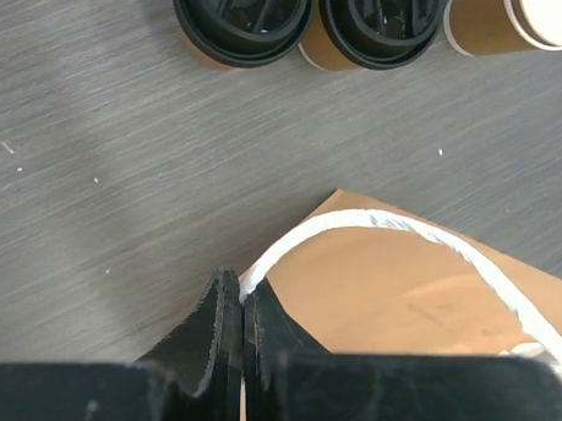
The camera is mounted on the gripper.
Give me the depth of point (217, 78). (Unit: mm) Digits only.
387
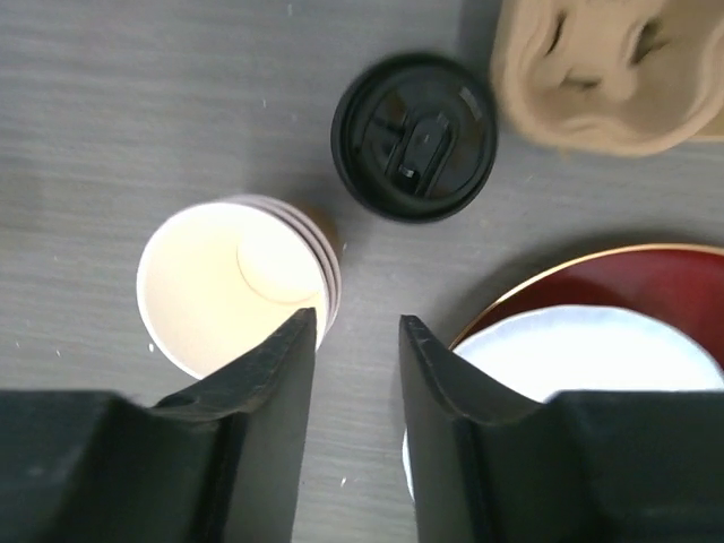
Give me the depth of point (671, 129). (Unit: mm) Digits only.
213
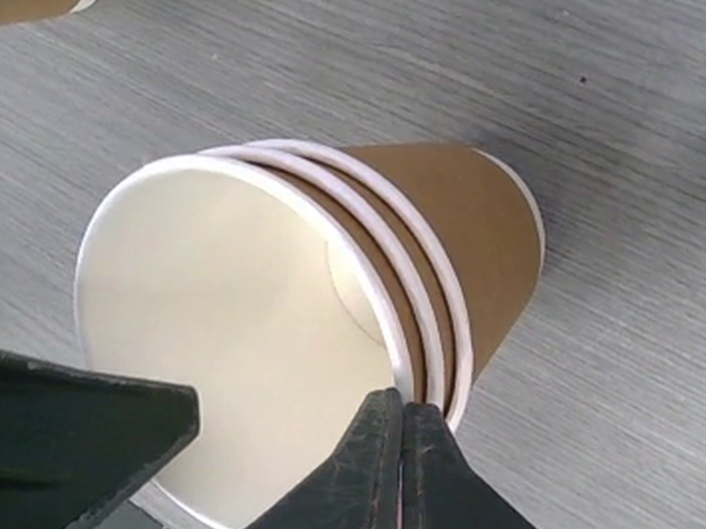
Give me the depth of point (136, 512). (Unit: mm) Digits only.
433
